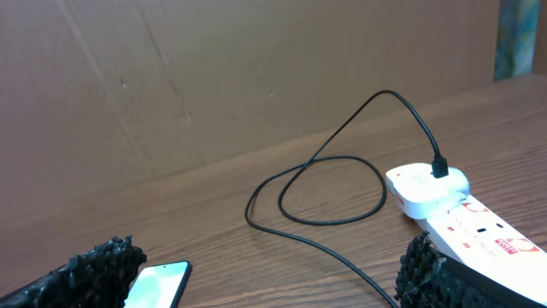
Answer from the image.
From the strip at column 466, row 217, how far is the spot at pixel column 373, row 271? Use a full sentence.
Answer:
The actual distance between the strip at column 466, row 217 and the spot at pixel column 373, row 271 is close to 0.108 meters.
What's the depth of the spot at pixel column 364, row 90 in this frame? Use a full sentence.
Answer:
The spot at pixel column 364, row 90 is at a depth of 0.593 meters.
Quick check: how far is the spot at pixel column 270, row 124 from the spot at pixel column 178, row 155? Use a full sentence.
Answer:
distance from the spot at pixel column 270, row 124 to the spot at pixel column 178, row 155 is roughly 0.227 meters
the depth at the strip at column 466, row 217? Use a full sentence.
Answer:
From the lens, the strip at column 466, row 217 is about 0.275 meters away.
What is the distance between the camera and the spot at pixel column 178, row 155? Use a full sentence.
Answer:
From the viewpoint of this photo, the spot at pixel column 178, row 155 is 0.646 meters away.
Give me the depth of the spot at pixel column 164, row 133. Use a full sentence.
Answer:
Looking through the camera, the spot at pixel column 164, row 133 is about 0.625 meters away.
